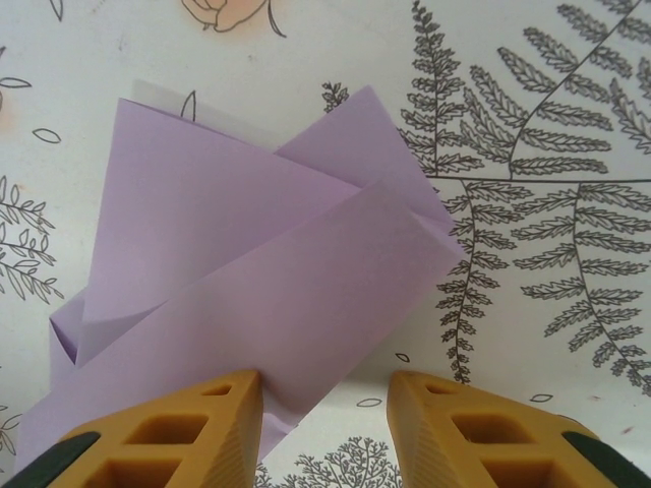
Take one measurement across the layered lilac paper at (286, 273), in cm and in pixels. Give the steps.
Real size ~ 8.0 cm
Opposite edges: (88, 282), (451, 267)
Size in the image = sqrt((451 - 88)**2 + (282 - 267)**2) = 363 px
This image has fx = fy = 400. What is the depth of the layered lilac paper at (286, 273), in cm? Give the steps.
Distance from the camera = focal length * real size / size in the image = 400 * 8.0 / 363 = 8.8 cm
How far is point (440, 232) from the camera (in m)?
0.077
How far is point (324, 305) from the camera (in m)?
0.079
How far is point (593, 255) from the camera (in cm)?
7.5
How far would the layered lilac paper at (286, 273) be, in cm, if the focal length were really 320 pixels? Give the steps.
Distance from the camera = focal length * real size / size in the image = 320 * 8.0 / 363 = 7.1 cm
